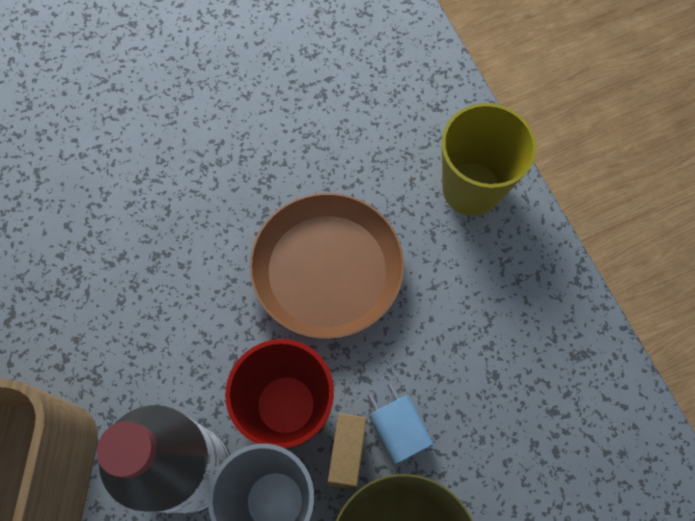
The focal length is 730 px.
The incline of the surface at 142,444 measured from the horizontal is 0°.
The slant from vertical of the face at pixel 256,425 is 18°.
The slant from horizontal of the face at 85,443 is 90°.
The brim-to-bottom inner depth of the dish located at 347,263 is 2.0 cm.
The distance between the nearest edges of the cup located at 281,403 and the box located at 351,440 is 0.6 cm.
